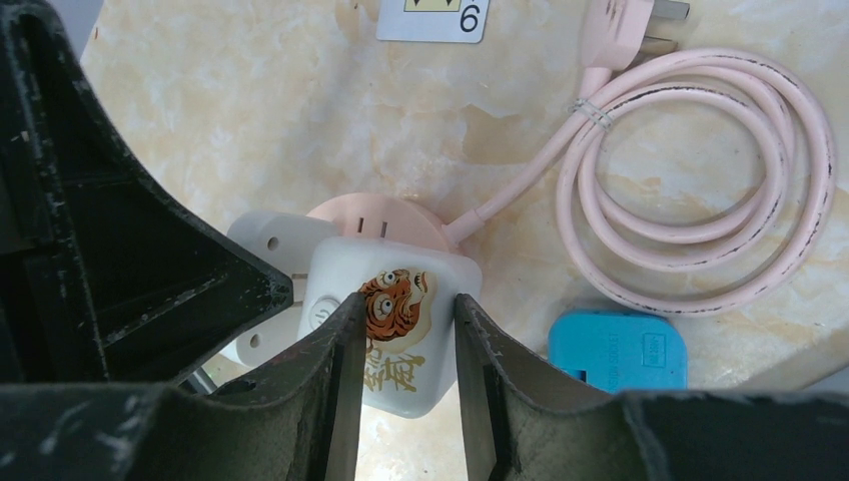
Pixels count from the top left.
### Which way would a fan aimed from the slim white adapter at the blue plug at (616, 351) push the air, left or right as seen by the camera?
Right

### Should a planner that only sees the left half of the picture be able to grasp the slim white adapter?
Yes

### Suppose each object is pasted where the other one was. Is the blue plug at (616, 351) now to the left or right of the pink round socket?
Left

